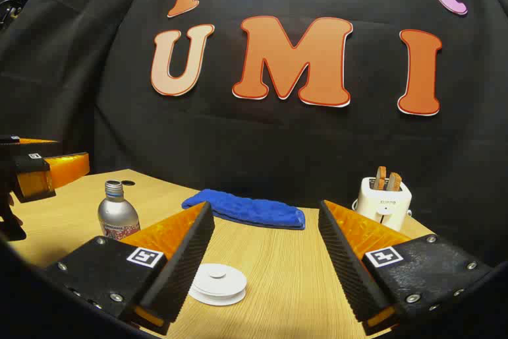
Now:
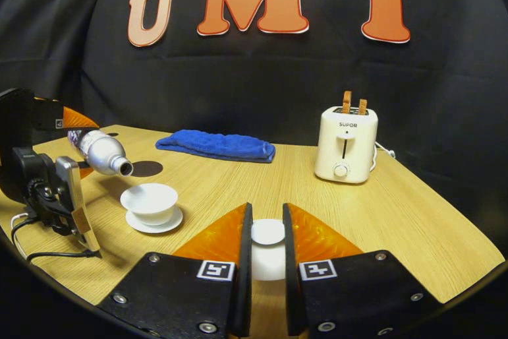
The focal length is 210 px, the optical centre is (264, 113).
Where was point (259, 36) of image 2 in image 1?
[299, 106]
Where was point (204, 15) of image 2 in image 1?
[241, 75]
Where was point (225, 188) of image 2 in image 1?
[269, 258]
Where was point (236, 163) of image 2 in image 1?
[270, 230]
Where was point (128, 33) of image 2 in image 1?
[152, 76]
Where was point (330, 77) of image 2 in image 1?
[363, 149]
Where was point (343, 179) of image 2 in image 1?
hidden
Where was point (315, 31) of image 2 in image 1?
[354, 105]
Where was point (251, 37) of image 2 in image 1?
[290, 106]
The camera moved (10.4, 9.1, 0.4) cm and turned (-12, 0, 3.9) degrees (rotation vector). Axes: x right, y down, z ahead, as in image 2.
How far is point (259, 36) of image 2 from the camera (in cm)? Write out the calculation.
In image 1: (299, 106)
Lens distortion: too large to triangulate
Depth by eye: about 55.8 cm
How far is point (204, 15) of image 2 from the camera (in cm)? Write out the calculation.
In image 1: (241, 75)
Lens distortion: too large to triangulate
Depth by eye: about 58.1 cm
